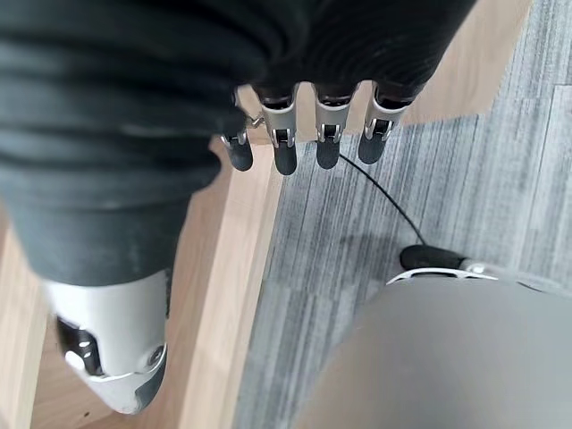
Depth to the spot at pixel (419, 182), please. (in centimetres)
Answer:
The distance between the lens and the spot at pixel (419, 182) is 58.7 cm.
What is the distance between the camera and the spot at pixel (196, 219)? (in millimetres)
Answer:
From the viewpoint of this photo, the spot at pixel (196, 219) is 733 mm away.
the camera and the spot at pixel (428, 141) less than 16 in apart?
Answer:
no
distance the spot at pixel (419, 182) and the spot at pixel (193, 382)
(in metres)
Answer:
The vector from the spot at pixel (419, 182) to the spot at pixel (193, 382) has a length of 0.689 m.
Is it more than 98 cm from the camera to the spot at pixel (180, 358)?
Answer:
no
